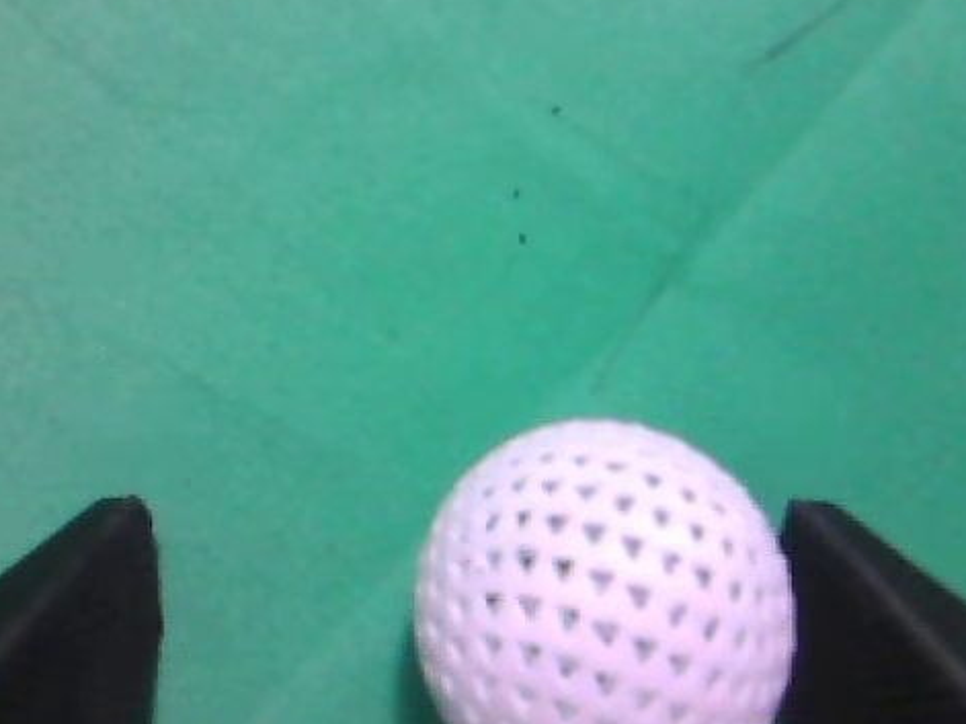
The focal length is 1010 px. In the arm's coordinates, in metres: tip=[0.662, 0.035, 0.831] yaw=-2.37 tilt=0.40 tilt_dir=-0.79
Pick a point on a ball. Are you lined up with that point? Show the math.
Ball: at (606, 608)
Going straight down, the gripper lands at: (472, 578)
Error right in the picture ~ 0.012 m
Error up in the picture ~ 0.004 m
Picture right, in the arm's axes = (cos(yaw), sin(yaw)) = (cos(-2.37), sin(-2.37)) = (-0.717, -0.697)
Picture up, in the arm's axes = (-sin(yaw), cos(yaw)) = (0.697, -0.717)
Move = error right * picture right + error up * picture up = 0.012 * (-0.717, -0.697) + 0.004 * (0.697, -0.717) = (-0.006, -0.011) m
New position = tip + move = (0.662, 0.035) + (-0.006, -0.011) = (0.656, 0.024) m
Length of the move = sqrt((-0.006)**2 + (-0.011)**2) = 0.013 m
Lined up (within 0.02 m)? 0.013 < 0.02, so yes
